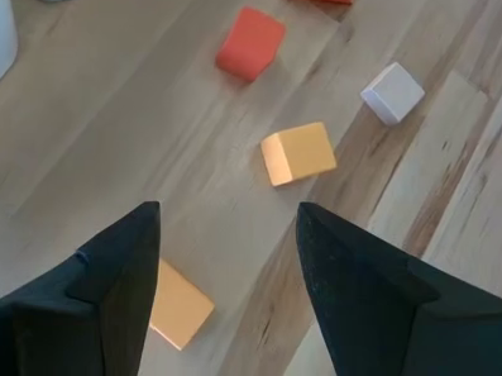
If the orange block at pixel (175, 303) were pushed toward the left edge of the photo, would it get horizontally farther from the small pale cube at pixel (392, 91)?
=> yes
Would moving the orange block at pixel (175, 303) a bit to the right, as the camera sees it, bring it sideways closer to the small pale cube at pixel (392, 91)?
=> yes
